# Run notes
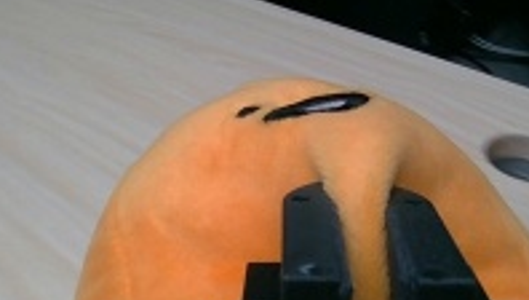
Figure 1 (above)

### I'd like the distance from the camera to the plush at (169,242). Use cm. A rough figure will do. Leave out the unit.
12

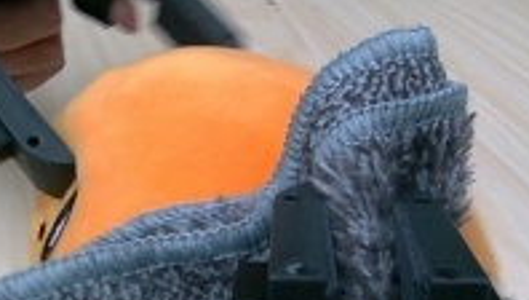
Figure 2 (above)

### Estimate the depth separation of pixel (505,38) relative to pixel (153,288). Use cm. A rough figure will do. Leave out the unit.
25

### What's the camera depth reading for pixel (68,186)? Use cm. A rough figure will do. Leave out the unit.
16

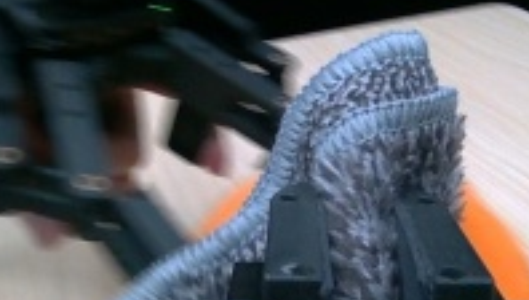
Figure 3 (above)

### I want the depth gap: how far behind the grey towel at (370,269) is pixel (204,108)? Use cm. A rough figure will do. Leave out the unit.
12

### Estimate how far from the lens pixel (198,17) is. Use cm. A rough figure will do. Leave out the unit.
21

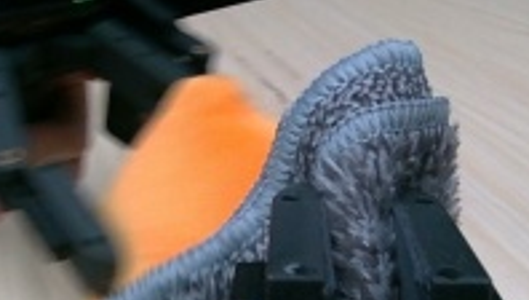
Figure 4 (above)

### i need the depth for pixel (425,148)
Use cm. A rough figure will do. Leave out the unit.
11

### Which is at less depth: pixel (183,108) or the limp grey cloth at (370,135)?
limp grey cloth at (370,135)

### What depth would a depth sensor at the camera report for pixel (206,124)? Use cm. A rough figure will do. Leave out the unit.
18

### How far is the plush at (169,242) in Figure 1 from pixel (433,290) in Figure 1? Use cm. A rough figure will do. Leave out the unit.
7

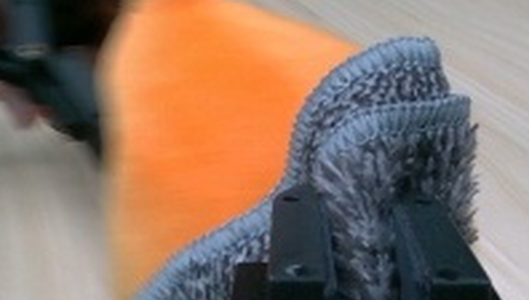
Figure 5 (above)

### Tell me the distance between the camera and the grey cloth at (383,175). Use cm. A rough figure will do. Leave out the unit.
10

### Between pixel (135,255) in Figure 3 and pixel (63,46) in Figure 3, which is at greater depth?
pixel (63,46) in Figure 3

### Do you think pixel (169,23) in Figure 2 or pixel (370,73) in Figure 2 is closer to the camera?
pixel (370,73) in Figure 2

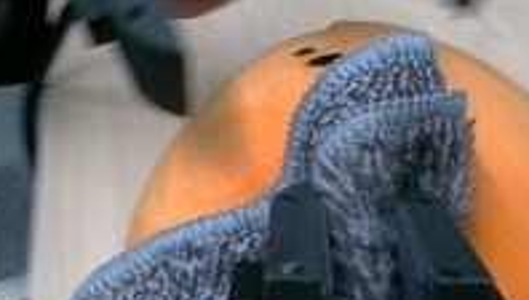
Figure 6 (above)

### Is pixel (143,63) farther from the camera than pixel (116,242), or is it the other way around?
pixel (116,242)

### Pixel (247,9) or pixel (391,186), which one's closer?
pixel (391,186)

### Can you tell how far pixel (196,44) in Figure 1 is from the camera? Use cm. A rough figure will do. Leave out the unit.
48

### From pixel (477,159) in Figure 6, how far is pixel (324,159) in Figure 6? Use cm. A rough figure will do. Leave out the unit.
3

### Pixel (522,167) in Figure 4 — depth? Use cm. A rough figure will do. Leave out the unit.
33

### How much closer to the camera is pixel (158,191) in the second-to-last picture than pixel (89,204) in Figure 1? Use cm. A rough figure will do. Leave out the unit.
15

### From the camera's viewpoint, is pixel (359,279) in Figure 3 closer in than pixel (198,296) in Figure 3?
Yes

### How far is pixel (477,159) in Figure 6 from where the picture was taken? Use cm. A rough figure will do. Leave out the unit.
10

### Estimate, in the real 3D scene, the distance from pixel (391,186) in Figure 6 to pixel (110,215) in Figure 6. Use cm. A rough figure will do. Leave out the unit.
19

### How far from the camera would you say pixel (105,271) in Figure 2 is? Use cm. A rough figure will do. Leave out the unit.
10

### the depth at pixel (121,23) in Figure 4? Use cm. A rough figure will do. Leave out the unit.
22

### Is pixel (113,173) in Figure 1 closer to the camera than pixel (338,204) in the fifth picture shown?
No

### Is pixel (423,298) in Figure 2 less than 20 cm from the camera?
Yes

